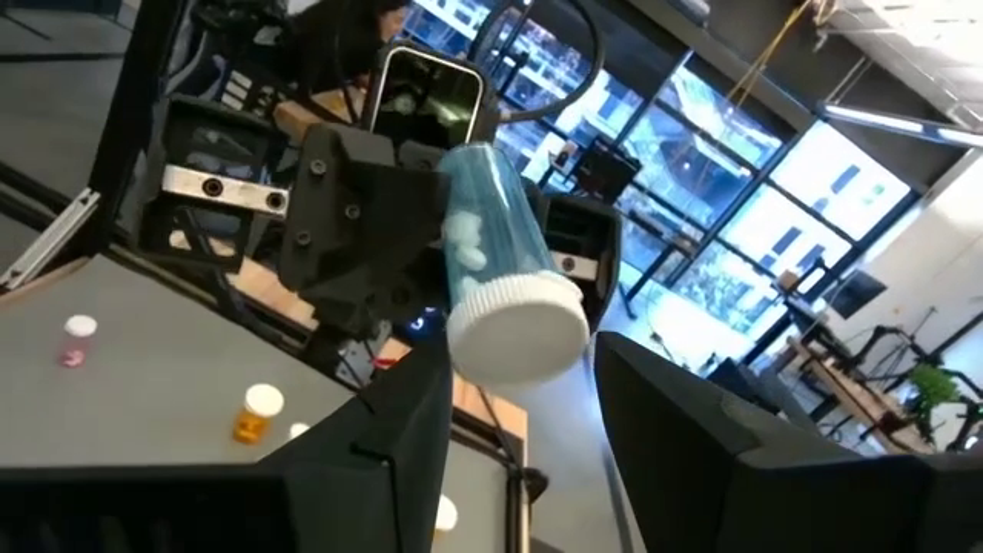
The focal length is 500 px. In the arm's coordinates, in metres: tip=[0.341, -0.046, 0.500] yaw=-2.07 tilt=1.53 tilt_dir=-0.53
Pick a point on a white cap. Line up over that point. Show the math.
White cap: at (516, 323)
Where the gripper would land: below the image
Error right in the image ≈ -0.013 m
Error up in the image ≈ -0.013 m, ignoring height (the point only appears above the landing spot because of the viewpoint)
Image right, in the arm's axes = (cos(yaw), sin(yaw)) = (cos(-2.07), sin(-2.07)) = (-0.479, -0.878)
Image up, in the arm's axes = (-sin(yaw), cos(yaw)) = (0.878, -0.479)
Move = error right * image right + error up * image up = -0.013 * (-0.479, -0.878) + (-0.013) * (0.878, -0.479) = (-0.005, 0.018) m
New position = tip + move = (0.341, -0.046) + (-0.005, 0.018) = (0.336, -0.028) m
Length of the move = sqrt((-0.005)^2 + 0.018^2) = 0.019 m
Lined up already (within 0.02 m)? 0.019 < 0.02, so yes
